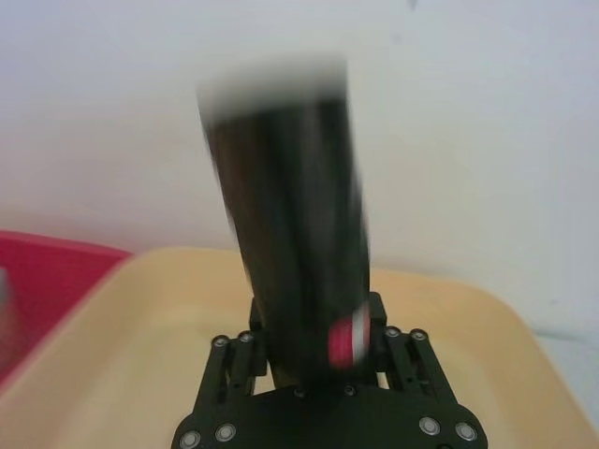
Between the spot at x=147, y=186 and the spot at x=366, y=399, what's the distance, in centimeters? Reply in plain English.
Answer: The 3D distance between the spot at x=147, y=186 and the spot at x=366, y=399 comes to 39.3cm.
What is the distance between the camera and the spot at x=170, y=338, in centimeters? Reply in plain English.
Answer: The estimated depth of the spot at x=170, y=338 from the camera is 34.5cm.
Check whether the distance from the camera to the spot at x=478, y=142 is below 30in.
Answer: Yes
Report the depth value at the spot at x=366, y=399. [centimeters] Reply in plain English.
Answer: The camera is separated from the spot at x=366, y=399 by 11.0cm.
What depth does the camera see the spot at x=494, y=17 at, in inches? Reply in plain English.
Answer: The spot at x=494, y=17 has a depth from the camera of 12.0in.
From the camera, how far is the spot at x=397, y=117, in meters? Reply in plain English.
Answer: The z-distance from the camera to the spot at x=397, y=117 is 0.358m.
